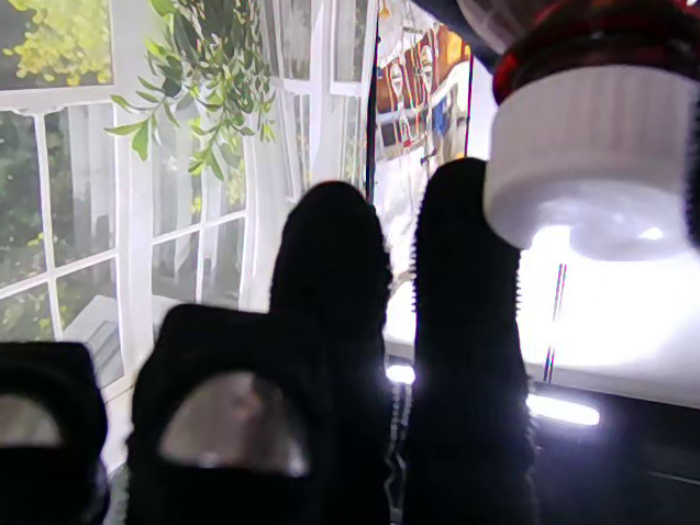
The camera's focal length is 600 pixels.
Operator: how far away is the spot at pixel 252,238 from the camera in this shot
Robot: 99.6 cm
Operator: What distance separates the cap located at 593,158 from the camera?
Robot: 7.9 cm
Operator: Depth of the spot at pixel 106,62 from the viewer?
Robot: 59.7 cm
